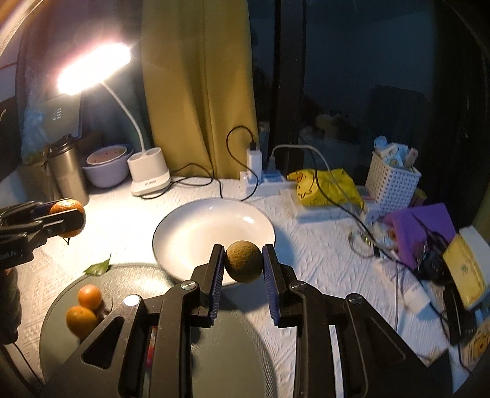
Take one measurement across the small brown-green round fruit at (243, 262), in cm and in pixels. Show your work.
Physical span ≈ 2.7 cm
Edge pixels: (243, 240), (243, 283)
Span in the image = 283 - 240 = 43 px
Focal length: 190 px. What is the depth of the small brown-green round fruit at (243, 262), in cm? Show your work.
Distance from the camera = focal length × physical span / span in the image = 190 × 2.7 / 43 = 11.9 cm
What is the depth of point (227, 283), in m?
0.20
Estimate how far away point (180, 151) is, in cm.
43.7
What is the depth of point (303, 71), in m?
0.35
